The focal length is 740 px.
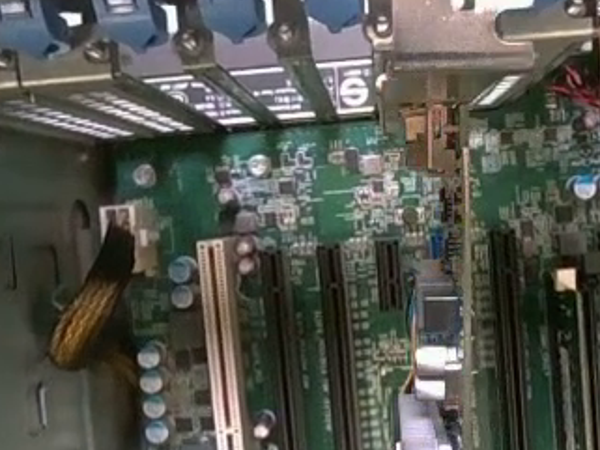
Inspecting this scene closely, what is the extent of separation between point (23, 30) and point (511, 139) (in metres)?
0.169

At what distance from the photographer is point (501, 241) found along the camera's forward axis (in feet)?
0.819

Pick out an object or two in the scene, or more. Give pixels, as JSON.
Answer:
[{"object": "gpu", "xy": [436, 331]}]

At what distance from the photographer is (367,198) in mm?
264

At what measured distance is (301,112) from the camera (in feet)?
0.808

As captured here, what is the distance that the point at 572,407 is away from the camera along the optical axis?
0.256m

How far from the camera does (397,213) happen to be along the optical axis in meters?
0.264

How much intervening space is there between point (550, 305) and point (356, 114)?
9.8 centimetres

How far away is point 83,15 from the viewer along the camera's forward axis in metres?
0.159

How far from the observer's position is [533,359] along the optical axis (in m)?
0.259

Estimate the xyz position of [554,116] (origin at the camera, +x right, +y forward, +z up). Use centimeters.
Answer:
(9.1, 25.7, 3.9)

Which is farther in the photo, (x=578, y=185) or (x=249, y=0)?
(x=578, y=185)

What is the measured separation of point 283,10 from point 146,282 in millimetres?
145

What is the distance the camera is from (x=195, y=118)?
0.765ft

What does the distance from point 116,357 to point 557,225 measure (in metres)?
0.164

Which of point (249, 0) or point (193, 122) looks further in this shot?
point (193, 122)

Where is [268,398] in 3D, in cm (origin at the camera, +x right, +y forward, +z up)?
(-1.1, 26.9, -6.4)

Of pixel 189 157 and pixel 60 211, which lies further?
pixel 189 157
